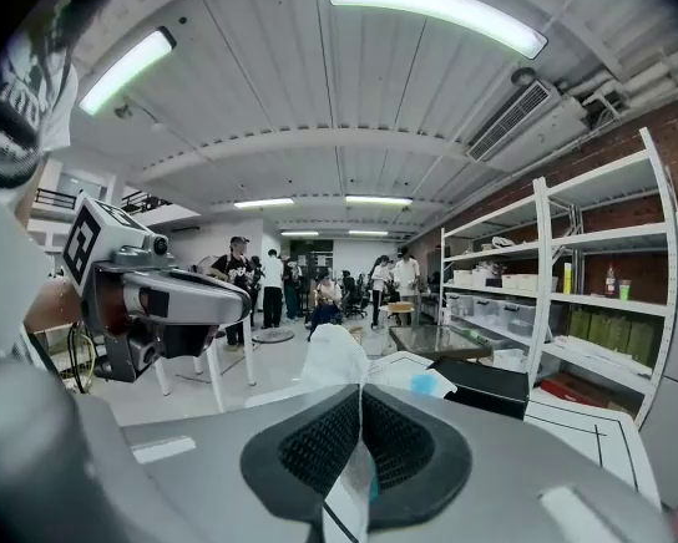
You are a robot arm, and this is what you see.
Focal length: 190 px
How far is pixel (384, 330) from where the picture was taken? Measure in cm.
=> The distance between the lens and pixel (384, 330) is 368.1 cm.
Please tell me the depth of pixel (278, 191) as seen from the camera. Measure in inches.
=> In this image, the depth of pixel (278, 191) is roughly 153.2 in.
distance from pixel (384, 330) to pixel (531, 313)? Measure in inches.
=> Pixel (384, 330) and pixel (531, 313) are 111.3 in apart.
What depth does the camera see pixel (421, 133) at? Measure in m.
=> Seen from the camera, pixel (421, 133) lies at a depth of 1.967 m.
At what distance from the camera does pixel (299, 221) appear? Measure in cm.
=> Seen from the camera, pixel (299, 221) lies at a depth of 578.2 cm.
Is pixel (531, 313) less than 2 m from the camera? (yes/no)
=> yes
